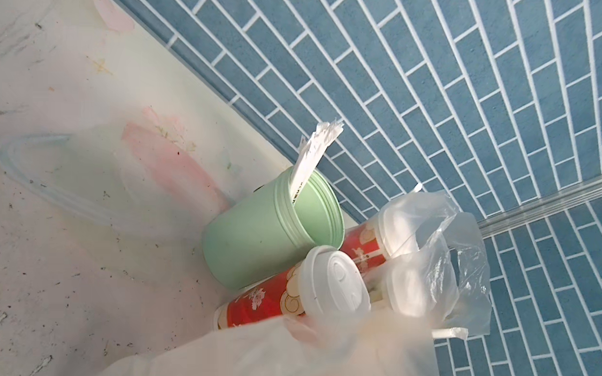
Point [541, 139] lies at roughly 64.3 centimetres from the camera.
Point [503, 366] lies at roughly 65.0 centimetres from the camera.
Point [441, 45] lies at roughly 53.0 centimetres from the camera.
